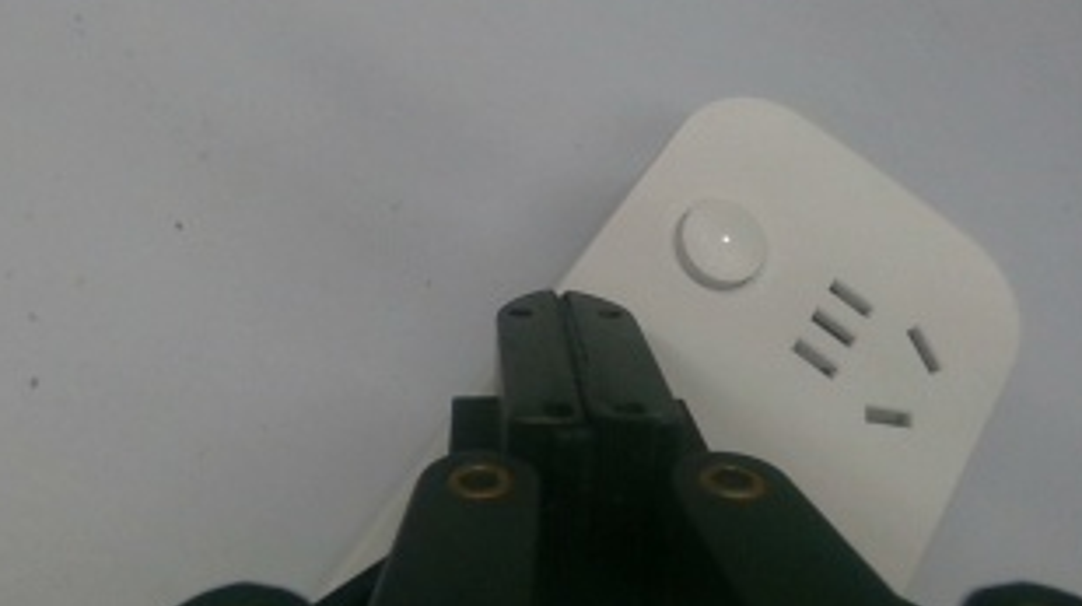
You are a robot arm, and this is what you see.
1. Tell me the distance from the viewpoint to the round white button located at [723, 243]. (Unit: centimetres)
12 cm
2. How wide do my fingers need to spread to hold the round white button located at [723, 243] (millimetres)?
15 mm
